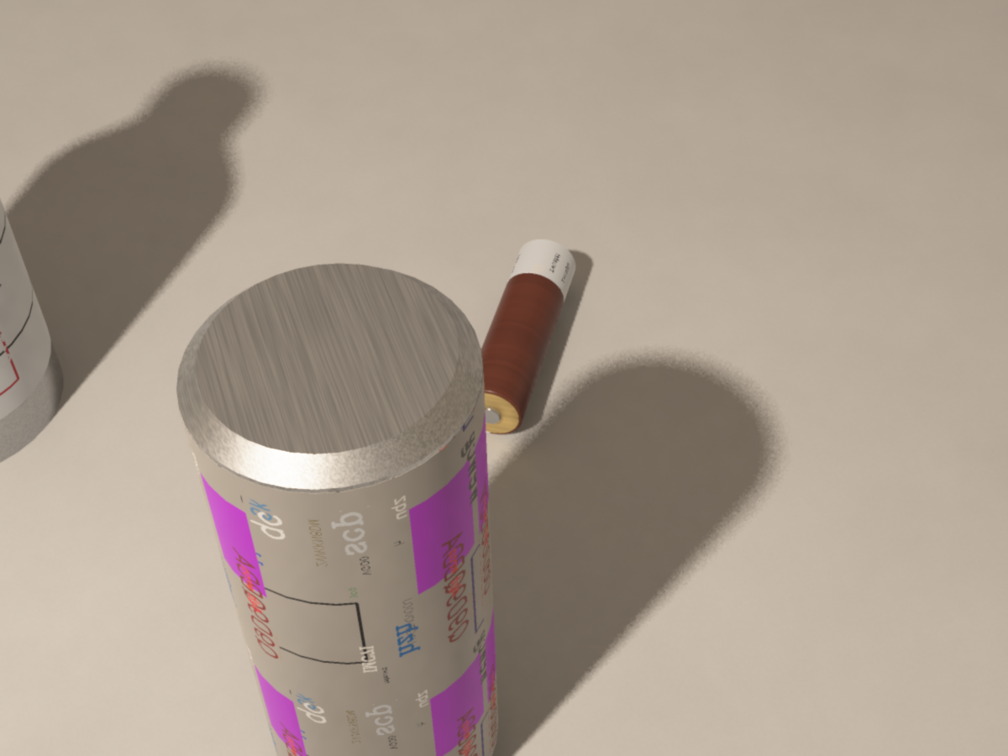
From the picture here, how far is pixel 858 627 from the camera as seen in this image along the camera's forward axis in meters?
0.360

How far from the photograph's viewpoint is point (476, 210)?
0.471m

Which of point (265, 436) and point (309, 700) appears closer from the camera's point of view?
point (265, 436)

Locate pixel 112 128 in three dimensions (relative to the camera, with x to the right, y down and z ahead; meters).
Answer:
(-0.139, -0.089, 0.504)

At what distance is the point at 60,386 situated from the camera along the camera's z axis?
417 mm

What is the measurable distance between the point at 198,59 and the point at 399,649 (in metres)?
0.330

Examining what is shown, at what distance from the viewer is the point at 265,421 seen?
23.3 cm

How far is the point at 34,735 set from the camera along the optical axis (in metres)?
0.343

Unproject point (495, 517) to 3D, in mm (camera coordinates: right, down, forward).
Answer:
(-2, 38, 385)

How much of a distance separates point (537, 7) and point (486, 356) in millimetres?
204

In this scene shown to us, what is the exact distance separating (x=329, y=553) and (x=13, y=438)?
19.3cm

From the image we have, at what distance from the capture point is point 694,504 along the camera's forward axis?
1.270 feet

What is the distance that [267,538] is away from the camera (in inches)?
9.50

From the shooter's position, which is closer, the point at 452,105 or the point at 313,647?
the point at 313,647

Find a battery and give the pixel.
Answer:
(523,331)

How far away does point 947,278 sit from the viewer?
17.52 inches

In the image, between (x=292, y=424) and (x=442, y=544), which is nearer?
(x=292, y=424)

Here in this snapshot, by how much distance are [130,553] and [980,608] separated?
22.3cm
